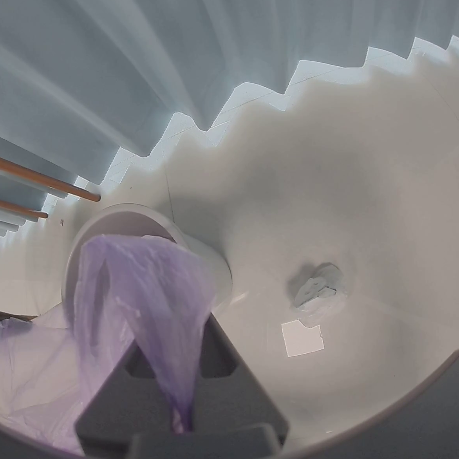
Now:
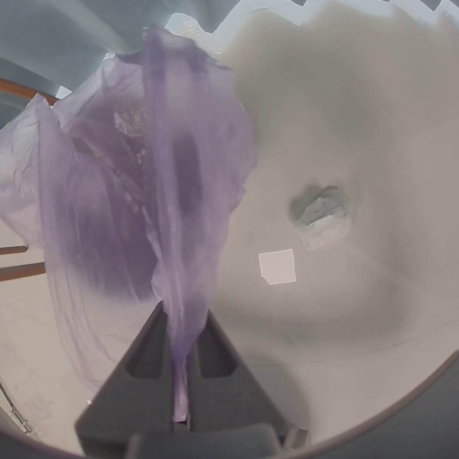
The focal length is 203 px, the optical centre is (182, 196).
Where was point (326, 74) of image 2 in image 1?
[311, 156]
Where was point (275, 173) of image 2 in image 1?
[270, 257]
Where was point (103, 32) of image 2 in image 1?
[114, 135]
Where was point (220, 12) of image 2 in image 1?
[212, 111]
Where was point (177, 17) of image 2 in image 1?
[178, 116]
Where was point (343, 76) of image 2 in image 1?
[327, 155]
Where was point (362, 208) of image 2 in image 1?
[358, 279]
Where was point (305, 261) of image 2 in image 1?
[306, 337]
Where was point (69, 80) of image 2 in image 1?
[87, 172]
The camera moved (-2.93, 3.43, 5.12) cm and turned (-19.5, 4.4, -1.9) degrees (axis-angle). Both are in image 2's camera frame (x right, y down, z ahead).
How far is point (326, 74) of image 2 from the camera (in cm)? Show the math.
Match in image 1: (311, 156)
Lens distortion: too large to triangulate
Estimated depth ~ 31.7 cm
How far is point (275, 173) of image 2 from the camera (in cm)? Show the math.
Match in image 1: (270, 257)
Lens distortion: too large to triangulate
Estimated depth ~ 36.0 cm
